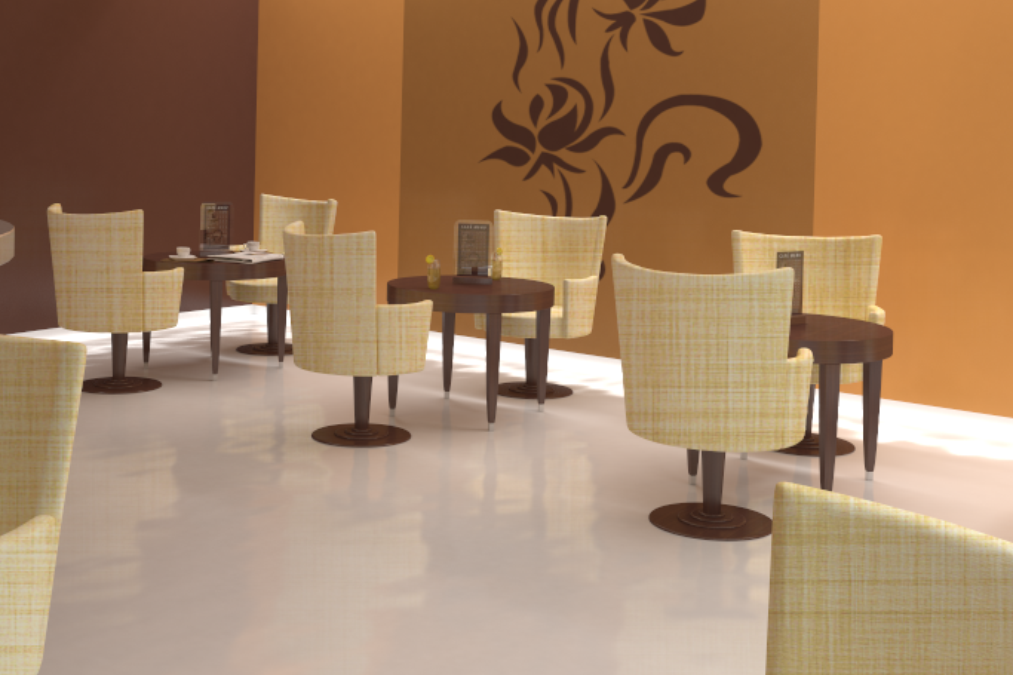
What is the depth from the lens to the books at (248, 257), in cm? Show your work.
Opposite edges: (203, 256), (283, 257)
True size across the view: about 48.0 cm
Apparent size = sqrt((283 - 203)^2 + (257 - 256)^2) = 80 px
Focal length: about 1320 px
Depth = focal length * true size / apparent size = 1320 * 48.0 / 80 = 792.0 cm
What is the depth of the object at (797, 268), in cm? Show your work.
Opposite edges: (793, 250), (793, 315)
True size across the view: about 27.8 cm
Apparent size = 315 - 250 = 65 px
Depth = focal length * true size / apparent size = 1320 * 27.8 / 65 = 564.6 cm
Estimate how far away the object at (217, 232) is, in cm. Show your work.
Opposite edges: (215, 202), (215, 254)
True size across the view: about 31.5 cm
Apparent size = 254 - 202 = 52 px
Depth = focal length * true size / apparent size = 1320 * 31.5 / 52 = 799.6 cm
